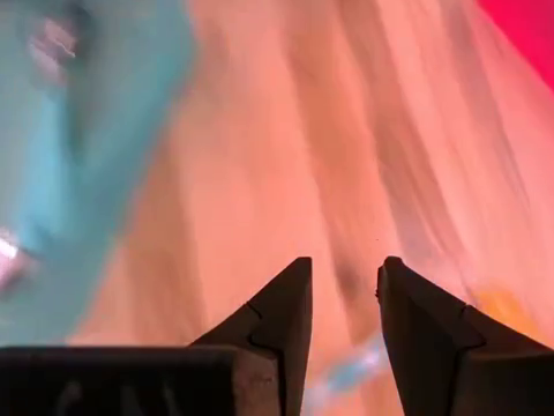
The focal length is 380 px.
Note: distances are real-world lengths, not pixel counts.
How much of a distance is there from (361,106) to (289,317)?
0.216m

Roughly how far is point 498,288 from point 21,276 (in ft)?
1.028

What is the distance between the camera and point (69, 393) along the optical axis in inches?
1.44

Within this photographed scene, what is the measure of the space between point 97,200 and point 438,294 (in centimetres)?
25.3

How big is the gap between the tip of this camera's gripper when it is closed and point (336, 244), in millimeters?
133

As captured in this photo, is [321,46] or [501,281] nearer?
[501,281]

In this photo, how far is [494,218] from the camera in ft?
0.746

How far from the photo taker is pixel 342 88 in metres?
0.262

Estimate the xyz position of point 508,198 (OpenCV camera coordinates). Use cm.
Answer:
(15.0, -0.6, 22.9)

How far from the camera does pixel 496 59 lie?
0.249 metres

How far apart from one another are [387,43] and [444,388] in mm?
257

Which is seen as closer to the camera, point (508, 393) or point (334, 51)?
point (508, 393)

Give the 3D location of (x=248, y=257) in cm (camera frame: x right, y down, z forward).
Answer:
(-1.8, 3.2, 24.7)

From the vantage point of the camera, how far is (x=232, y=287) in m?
0.244

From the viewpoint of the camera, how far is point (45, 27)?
30.7 centimetres

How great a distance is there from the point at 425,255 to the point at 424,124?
0.090 metres

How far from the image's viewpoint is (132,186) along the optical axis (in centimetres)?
27.1

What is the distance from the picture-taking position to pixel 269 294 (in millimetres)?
80

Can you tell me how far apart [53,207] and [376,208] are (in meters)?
0.225

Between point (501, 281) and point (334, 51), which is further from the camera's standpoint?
point (334, 51)

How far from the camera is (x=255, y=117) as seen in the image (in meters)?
0.268

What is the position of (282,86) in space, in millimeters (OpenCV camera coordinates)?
(4, -88, 269)

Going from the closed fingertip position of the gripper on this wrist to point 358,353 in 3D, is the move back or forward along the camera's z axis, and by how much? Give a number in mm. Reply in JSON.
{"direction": "forward", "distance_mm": 115}

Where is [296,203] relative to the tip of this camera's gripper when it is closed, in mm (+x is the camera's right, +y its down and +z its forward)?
(-6, -22, 142)

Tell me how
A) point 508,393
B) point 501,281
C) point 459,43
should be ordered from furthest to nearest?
point 459,43, point 501,281, point 508,393

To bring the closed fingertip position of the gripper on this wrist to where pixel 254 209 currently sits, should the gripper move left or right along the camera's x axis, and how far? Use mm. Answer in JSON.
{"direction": "left", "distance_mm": 34}

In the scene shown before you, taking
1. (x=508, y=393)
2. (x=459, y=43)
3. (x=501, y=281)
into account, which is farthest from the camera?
(x=459, y=43)
